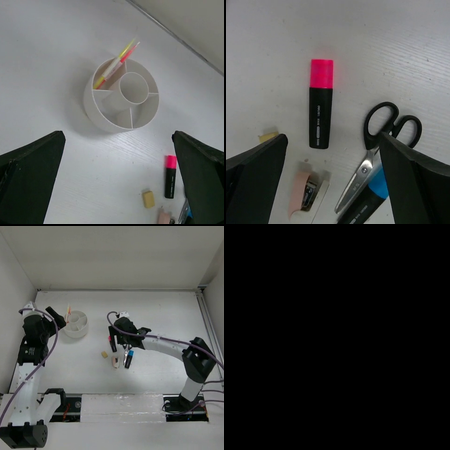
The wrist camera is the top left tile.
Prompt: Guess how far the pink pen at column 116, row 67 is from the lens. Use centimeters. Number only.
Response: 35.8

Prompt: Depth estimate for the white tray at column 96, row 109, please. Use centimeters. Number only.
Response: 32.6

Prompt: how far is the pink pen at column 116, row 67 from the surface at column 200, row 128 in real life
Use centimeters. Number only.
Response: 34.7

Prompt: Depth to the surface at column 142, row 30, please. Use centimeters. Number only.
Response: 53.6

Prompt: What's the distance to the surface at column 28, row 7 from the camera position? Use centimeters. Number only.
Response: 42.0

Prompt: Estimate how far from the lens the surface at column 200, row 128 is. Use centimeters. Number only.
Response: 53.7

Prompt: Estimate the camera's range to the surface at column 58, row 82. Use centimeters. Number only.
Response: 40.5

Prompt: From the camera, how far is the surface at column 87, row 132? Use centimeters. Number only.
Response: 40.5

